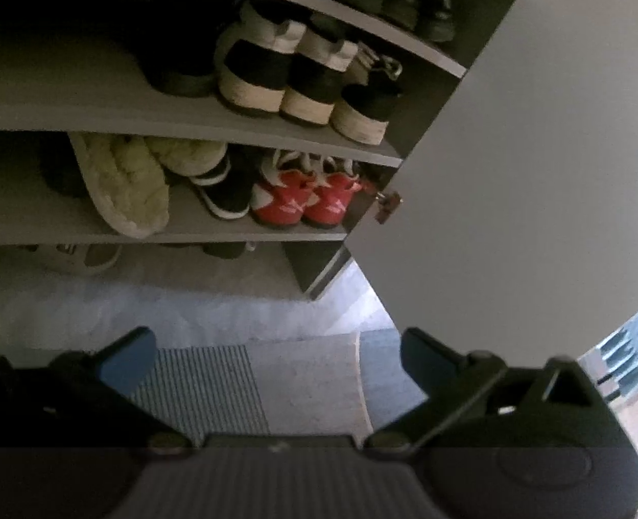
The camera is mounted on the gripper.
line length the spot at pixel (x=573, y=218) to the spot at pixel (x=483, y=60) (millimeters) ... 241
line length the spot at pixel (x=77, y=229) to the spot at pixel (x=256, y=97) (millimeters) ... 286
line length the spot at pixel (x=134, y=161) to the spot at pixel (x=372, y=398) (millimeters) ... 599
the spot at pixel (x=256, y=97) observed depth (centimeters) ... 42
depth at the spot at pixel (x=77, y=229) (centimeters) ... 42
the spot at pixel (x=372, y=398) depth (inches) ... 28
